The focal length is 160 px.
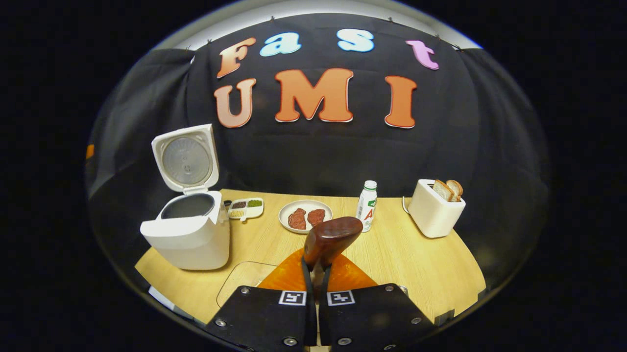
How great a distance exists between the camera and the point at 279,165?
2.670 ft

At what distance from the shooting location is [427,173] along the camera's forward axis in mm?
716

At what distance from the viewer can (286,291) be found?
65 millimetres

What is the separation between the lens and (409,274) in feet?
0.923

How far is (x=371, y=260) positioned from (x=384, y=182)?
1.721 feet

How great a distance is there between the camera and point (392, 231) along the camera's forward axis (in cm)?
47.3

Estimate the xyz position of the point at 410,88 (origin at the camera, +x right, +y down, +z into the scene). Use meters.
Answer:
(0.469, -0.506, 0.535)

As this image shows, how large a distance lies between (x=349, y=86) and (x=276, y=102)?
1.181ft

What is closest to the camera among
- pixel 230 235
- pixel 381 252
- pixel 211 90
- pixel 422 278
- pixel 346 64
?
pixel 422 278

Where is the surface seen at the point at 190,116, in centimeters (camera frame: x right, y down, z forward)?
(-83.1, -47.5, 70.8)

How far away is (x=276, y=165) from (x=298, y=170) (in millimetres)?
121

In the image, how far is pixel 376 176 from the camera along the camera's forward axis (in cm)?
76.9

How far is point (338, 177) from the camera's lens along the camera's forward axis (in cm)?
80.0

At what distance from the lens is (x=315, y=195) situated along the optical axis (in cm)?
86.5

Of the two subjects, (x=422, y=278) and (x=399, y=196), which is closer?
(x=422, y=278)

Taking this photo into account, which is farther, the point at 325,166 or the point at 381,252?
the point at 325,166

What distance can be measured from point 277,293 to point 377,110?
773 mm

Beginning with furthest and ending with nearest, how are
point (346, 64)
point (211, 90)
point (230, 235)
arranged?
point (211, 90)
point (346, 64)
point (230, 235)

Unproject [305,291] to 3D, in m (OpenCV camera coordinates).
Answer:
(-0.006, 0.076, 0.071)

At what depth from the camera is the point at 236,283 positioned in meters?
0.276

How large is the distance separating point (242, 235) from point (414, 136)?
0.901 m

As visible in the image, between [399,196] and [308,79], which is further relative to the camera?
[399,196]

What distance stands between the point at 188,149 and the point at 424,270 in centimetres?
79.2
